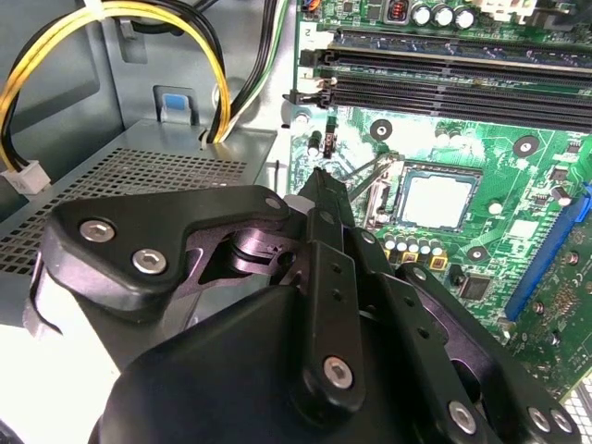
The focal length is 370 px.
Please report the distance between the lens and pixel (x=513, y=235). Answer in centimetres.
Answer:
22 centimetres
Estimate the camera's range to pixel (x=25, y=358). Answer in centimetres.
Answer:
11 centimetres
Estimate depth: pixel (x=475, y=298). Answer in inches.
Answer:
10 inches
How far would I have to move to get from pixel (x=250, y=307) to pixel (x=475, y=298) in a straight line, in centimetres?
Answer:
22 centimetres
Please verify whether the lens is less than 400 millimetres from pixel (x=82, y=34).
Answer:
yes
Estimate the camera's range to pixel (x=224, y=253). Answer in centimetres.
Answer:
12 centimetres
